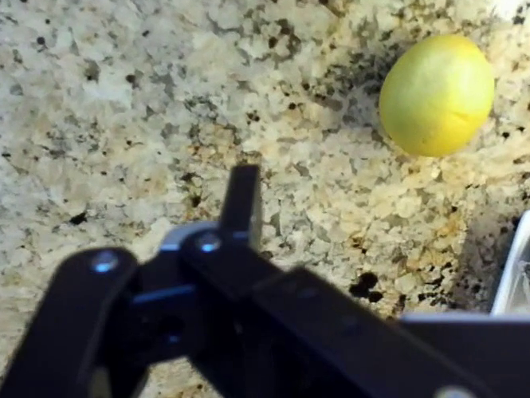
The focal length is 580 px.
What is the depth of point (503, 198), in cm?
40.2
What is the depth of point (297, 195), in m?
0.37
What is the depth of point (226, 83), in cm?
33.4
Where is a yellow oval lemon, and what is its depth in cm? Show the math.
Pixel: (437, 95)
Edge pixels: (398, 148), (476, 44)
Size in pixels = sqrt((476 - 398)^2 + (148 - 44)^2) = 130 px
Real size ≈ 6.8 cm
Distance = focal length * real size / size in pixels = 580 * 6.8 / 130 = 30.3 cm
